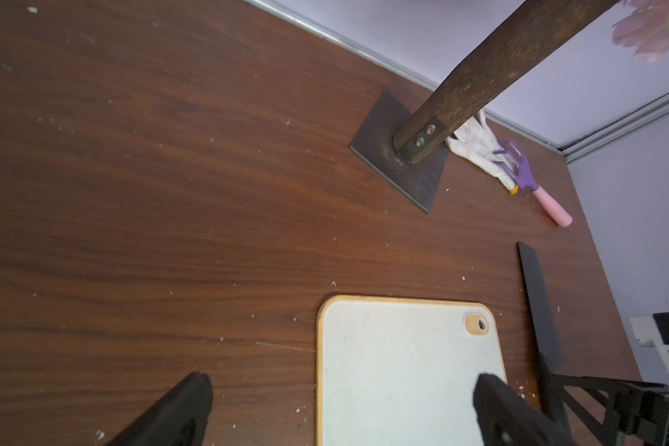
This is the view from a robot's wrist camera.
<question>How far to the left or right of where the gripper is pointing is the cream-white board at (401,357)?</question>
<answer>Something like 6.4 cm right.</answer>
<question>After a 30 cm push forward along its pointing axis, is the end effector still shy of the cream-white board? Write 1 for yes and 0 for no.</question>
<answer>0</answer>
